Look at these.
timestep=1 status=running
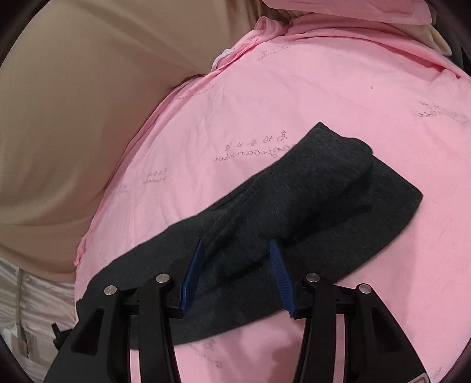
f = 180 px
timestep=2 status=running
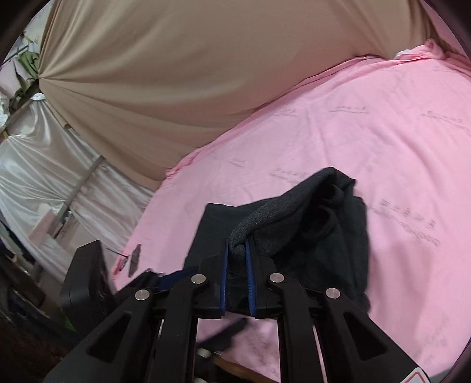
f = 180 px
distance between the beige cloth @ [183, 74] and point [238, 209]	0.442 m
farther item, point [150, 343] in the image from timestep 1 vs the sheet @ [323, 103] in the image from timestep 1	the sheet @ [323, 103] in the image from timestep 1
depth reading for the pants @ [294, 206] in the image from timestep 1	0.115 m
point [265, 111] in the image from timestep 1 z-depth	0.197 m
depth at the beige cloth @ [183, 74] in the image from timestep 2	0.444 m
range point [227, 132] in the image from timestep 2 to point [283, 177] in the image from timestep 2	0.410 m
